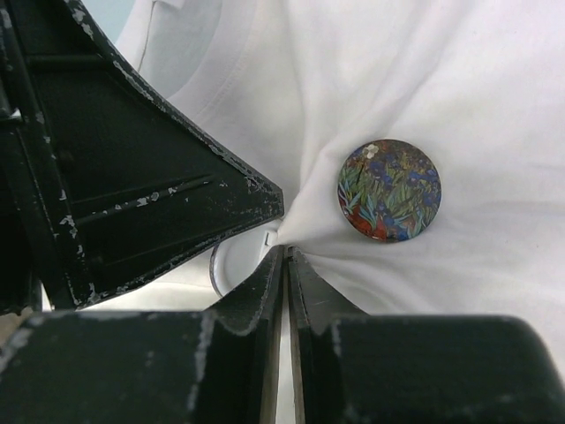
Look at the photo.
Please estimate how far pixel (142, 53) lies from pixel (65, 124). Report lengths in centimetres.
12.9
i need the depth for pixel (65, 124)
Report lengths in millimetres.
89
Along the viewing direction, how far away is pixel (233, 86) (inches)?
7.1
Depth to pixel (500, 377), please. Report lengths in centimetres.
3.1
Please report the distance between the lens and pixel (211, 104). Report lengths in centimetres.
18.3
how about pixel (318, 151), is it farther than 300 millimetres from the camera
No.
